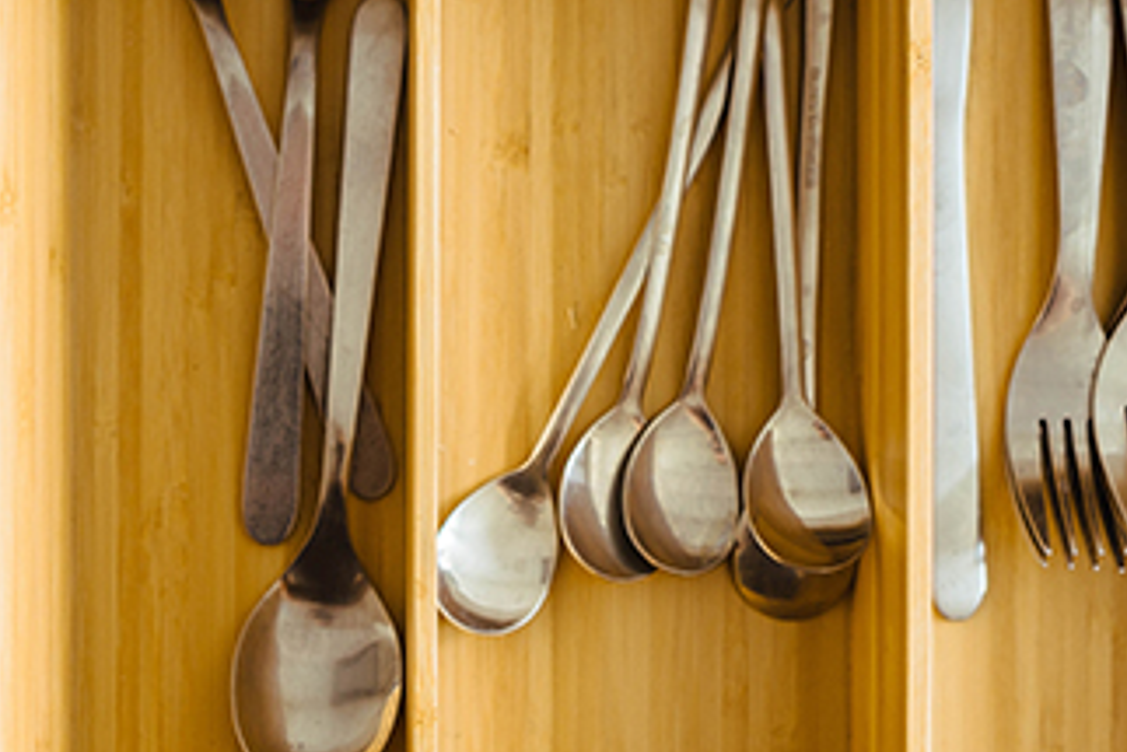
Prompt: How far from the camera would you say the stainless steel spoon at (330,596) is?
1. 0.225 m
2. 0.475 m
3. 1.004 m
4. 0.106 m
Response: 2

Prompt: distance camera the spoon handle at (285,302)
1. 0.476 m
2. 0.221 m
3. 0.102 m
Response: 1

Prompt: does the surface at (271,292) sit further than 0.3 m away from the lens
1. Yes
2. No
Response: 1

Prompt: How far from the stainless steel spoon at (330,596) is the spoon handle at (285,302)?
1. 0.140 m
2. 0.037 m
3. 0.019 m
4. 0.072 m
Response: 4

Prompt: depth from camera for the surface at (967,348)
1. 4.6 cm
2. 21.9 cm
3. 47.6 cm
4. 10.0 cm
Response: 3

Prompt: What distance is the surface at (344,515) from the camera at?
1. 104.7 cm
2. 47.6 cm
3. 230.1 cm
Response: 2

